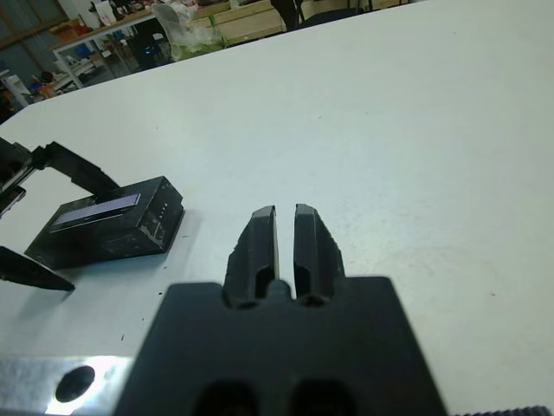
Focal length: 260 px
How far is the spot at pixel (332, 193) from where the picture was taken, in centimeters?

20.0

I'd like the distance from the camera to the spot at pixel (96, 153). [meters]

0.361

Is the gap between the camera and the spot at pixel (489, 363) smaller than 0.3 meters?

yes

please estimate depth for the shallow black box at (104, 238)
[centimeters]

18.7

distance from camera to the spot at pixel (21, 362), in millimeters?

160

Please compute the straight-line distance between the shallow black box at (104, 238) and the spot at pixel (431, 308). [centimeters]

21.6

